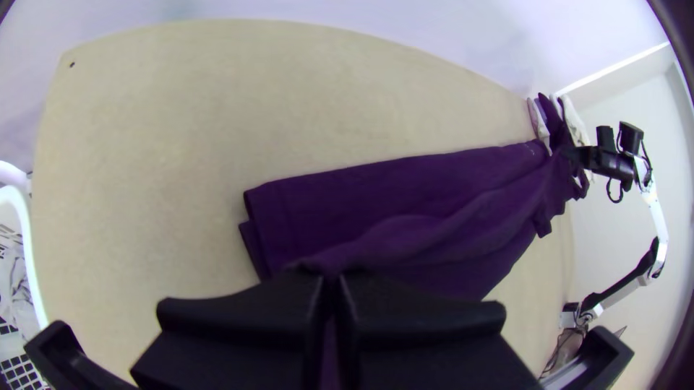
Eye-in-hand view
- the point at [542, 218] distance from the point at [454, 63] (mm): 307
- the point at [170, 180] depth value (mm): 146
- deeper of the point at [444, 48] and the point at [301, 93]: point at [444, 48]
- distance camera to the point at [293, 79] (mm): 202
